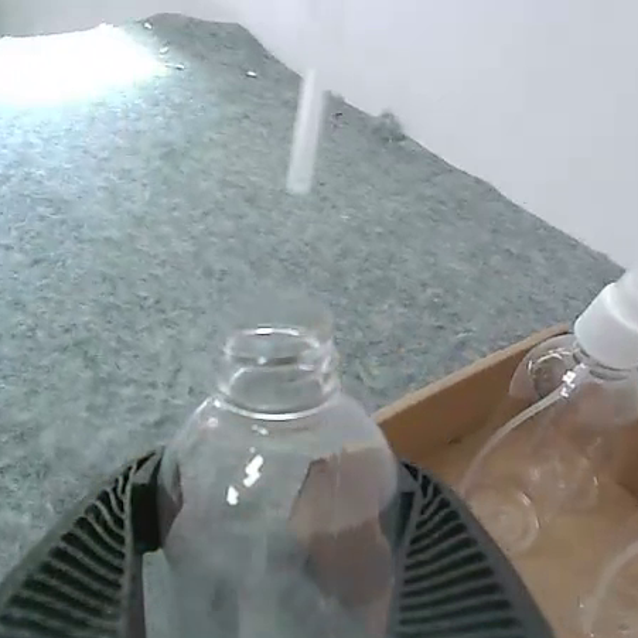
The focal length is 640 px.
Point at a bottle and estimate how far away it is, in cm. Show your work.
Position in the image: (279, 473)
Opposite edges: (161, 489), (396, 489)
Apparent size = 396 − 161 = 235 px
Actual size ≈ 4.3 cm
Distance from the camera = focal length × actual size ÷ apparent size = 640 × 4.3 ÷ 235 = 11.7 cm
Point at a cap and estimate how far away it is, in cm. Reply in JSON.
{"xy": [628, 319], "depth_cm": 19.8}
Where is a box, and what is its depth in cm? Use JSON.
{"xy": [436, 427], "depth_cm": 28.5}
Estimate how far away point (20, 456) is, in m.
0.260
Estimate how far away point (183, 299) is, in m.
0.345
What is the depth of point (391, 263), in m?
0.409
